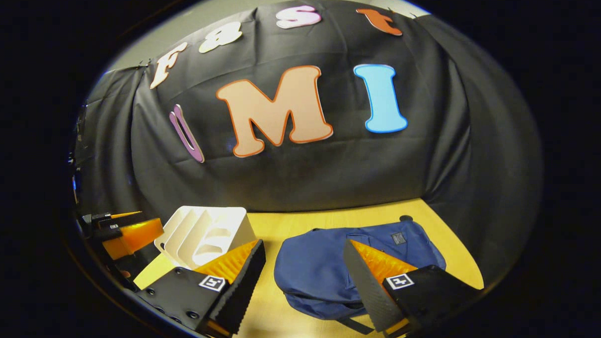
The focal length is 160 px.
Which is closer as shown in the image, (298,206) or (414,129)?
(414,129)

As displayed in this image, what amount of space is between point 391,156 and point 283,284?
21.04 inches

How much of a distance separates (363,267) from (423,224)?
0.454 metres

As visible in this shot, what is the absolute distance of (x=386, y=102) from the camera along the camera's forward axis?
427 millimetres

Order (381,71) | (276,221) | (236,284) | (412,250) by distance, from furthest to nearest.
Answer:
(276,221) → (381,71) → (412,250) → (236,284)

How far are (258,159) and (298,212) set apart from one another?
31.7 cm

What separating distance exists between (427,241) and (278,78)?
0.703m

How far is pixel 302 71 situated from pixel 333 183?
0.458 metres

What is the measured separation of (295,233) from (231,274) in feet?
1.616

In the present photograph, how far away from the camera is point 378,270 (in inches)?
3.06

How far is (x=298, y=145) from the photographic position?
0.521m

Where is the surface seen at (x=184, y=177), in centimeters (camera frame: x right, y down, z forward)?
(-62.0, 4.0, 68.1)

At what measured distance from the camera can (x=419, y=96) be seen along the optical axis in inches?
15.62

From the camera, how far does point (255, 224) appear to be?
62.2cm

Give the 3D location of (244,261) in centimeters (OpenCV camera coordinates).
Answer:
(-4.3, 7.7, 9.5)

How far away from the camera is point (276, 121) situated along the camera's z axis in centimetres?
49.0

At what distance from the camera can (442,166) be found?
1.427ft

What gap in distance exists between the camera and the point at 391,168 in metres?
0.500

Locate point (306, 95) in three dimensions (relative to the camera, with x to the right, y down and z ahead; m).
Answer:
(0.016, -0.260, 0.448)

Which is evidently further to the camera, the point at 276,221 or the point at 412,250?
the point at 276,221

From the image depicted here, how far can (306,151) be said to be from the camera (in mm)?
529

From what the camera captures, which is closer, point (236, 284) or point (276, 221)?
point (236, 284)

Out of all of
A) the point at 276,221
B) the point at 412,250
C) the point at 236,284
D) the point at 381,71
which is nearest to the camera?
the point at 236,284
